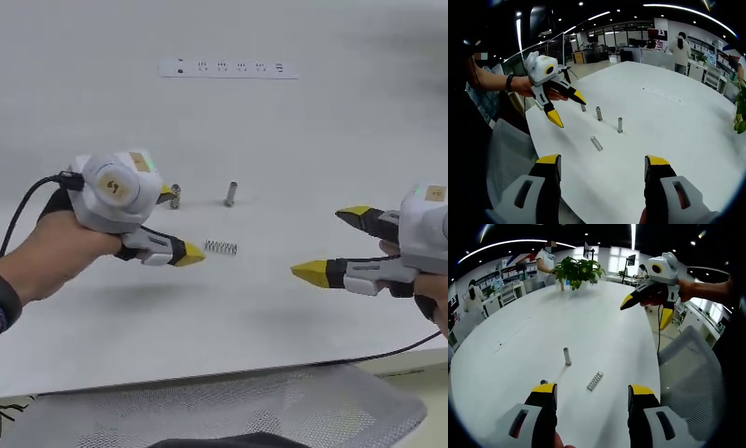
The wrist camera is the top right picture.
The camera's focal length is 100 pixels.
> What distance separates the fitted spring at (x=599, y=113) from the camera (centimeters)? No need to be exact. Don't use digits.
Thirty-four centimetres.
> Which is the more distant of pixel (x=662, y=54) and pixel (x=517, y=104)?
Pixel (x=517, y=104).
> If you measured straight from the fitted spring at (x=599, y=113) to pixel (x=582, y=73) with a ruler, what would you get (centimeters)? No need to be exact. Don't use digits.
Three hundred thirty-six centimetres.
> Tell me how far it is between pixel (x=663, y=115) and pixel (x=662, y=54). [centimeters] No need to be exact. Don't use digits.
One hundred seven centimetres.
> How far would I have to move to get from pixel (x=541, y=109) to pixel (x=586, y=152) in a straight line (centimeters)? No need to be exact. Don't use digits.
Seventeen centimetres.
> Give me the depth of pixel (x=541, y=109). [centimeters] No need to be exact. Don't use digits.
Twenty centimetres.
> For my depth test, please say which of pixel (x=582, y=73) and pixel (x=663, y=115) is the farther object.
Pixel (x=582, y=73).
